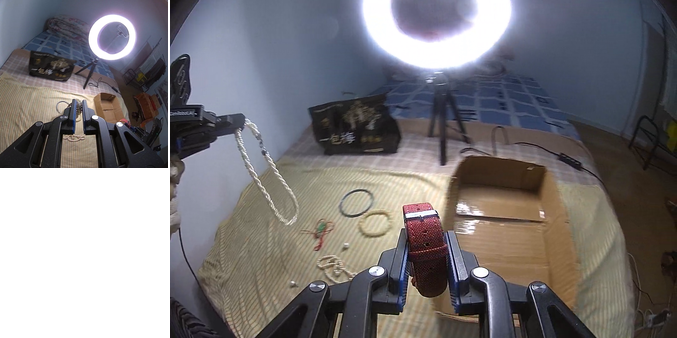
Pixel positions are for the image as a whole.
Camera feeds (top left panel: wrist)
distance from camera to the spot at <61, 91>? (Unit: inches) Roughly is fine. Close to 16 inches.
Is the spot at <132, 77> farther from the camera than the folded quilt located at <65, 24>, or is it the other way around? The spot at <132, 77> is farther.
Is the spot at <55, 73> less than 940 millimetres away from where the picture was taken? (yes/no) yes
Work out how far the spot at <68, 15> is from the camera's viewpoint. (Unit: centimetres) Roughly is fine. 96 centimetres from the camera.
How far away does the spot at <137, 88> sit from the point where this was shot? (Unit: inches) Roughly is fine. About 91 inches.
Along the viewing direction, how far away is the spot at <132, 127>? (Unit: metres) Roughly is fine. Roughly 0.24 metres from the viewpoint.
